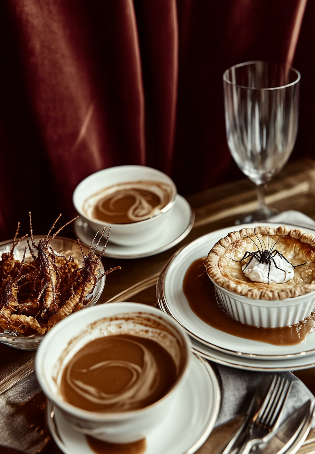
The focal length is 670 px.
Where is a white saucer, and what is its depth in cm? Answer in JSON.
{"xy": [152, 246], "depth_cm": 74.9}
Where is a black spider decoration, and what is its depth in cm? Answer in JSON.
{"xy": [264, 255], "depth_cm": 61.9}
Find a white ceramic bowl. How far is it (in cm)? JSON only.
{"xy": [99, 328], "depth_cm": 56.2}
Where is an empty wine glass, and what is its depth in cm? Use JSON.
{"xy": [261, 121], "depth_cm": 77.8}
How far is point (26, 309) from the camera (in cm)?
62.6
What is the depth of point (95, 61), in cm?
82.8
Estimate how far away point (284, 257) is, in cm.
63.3
